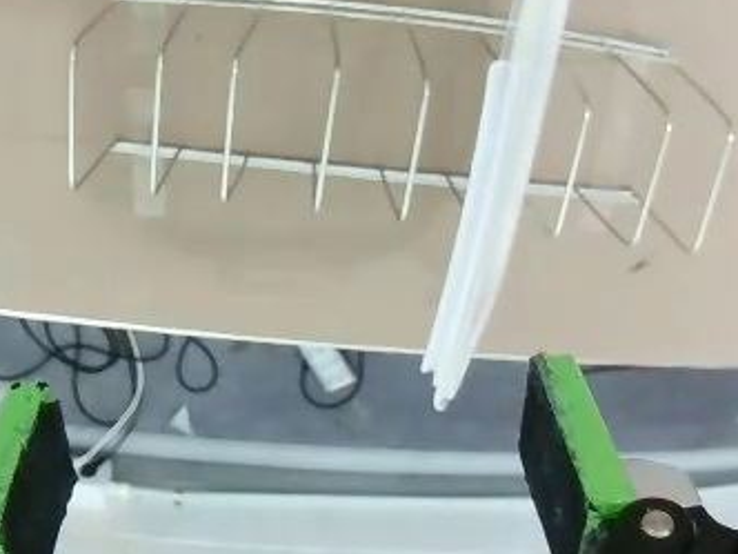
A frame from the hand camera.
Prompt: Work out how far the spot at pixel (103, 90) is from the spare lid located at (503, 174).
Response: ~24.3 cm.

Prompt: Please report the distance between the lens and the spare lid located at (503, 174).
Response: ~27.7 cm.

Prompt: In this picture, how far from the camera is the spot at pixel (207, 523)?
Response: ~154.3 cm.

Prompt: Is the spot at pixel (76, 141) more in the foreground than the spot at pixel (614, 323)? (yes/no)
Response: Yes.

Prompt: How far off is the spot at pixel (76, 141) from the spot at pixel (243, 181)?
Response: ~9.7 cm.

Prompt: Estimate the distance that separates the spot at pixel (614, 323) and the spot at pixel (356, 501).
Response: ~120.6 cm.

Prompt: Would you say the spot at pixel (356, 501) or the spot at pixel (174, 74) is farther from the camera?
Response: The spot at pixel (356, 501).

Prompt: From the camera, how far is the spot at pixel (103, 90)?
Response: ~41.4 cm.

